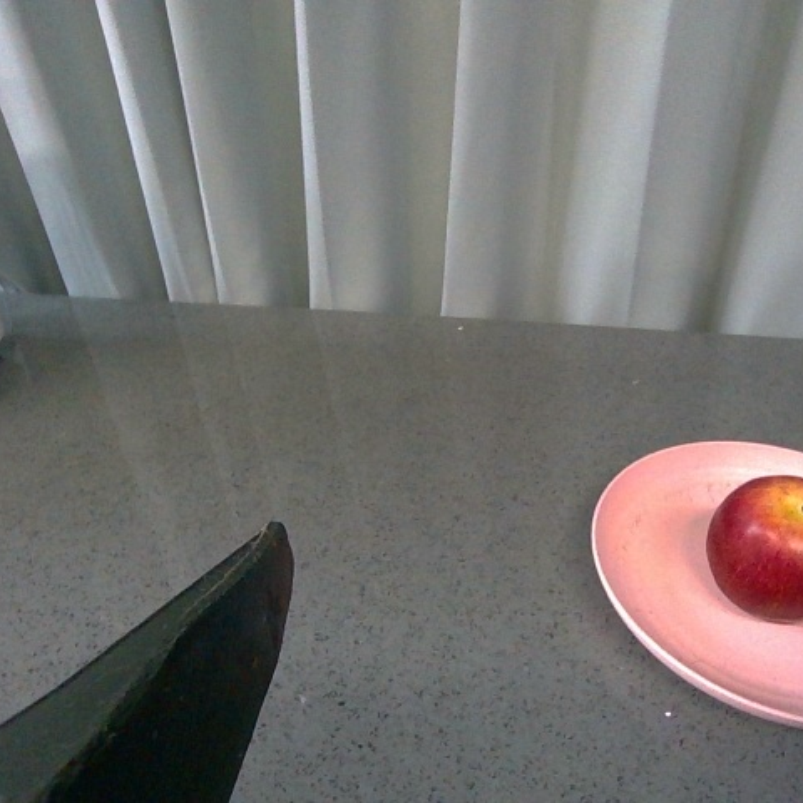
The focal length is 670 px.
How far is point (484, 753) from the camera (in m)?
0.32
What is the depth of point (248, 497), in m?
0.48
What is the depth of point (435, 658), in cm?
36.4
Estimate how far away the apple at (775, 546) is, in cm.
37.4
